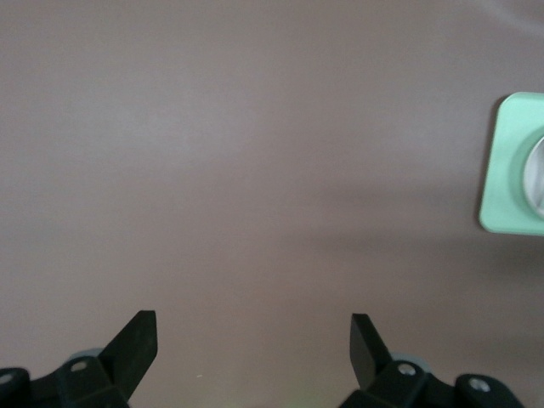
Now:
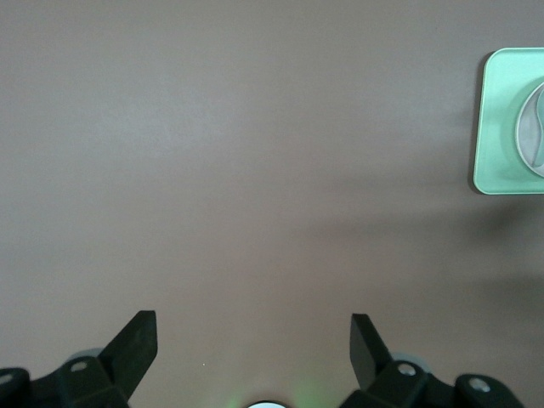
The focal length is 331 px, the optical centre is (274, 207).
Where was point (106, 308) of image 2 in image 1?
[107, 310]
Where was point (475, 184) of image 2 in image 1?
[480, 219]
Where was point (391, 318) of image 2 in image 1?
[388, 343]
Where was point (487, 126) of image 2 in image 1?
[496, 165]
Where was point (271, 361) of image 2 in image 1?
[266, 376]
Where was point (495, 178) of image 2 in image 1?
[499, 216]
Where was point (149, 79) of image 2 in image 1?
[173, 89]
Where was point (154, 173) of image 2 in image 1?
[169, 181]
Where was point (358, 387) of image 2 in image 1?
on the gripper
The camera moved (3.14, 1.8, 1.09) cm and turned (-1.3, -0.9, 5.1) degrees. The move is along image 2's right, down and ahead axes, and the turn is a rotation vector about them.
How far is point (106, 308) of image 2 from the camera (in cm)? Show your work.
In image 1: (107, 310)
Lens distortion: small
With the camera's turn undone = (107, 310) rotated by (1.3, 0.9, -5.1) degrees = (124, 315)
Shift in x = 124 − 106 = 18 px
Pixels from centre = 124 − 274 = -150 px
Depth = (focal length × move right − pixels from centre × move ahead) / shift = (331 × 3.14 − (-150) × 1.09) / 18 = (1039.34 − (-163.5)) / 18 = 1202.84 / 18 = 66.8 cm
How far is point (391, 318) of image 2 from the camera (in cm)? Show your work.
In image 1: (388, 343)
Lens distortion: small
With the camera's turn undone = (388, 343) rotated by (1.3, 0.9, -5.1) degrees = (404, 324)
Shift in x = 404 − 391 = 13 px
Pixels from centre = 404 − 274 = 130 px
Depth = (focal length × move right − pixels from centre × move ahead) / shift = (331 × 3.14 − 130 × 1.09) / 13 = (1039.34 − 141.7) / 13 = 897.64 / 13 = 69.0 cm
